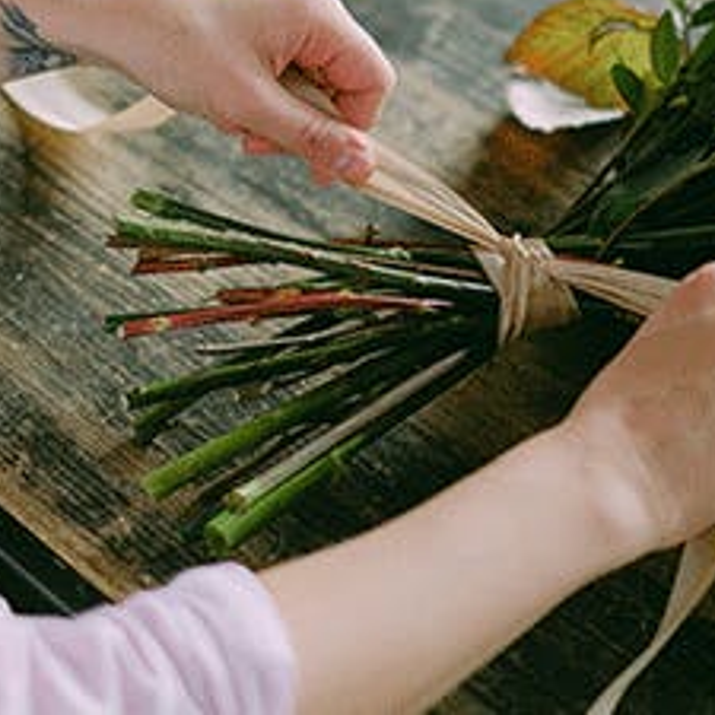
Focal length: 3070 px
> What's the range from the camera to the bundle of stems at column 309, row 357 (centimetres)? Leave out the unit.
113.5
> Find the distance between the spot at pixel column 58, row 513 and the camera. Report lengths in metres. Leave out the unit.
1.095
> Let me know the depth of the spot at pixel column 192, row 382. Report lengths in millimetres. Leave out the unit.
1119
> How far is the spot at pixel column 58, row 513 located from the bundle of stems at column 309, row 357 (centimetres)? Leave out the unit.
10.9
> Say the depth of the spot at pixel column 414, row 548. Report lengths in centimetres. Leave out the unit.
98.9
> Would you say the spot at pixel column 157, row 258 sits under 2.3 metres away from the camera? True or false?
true
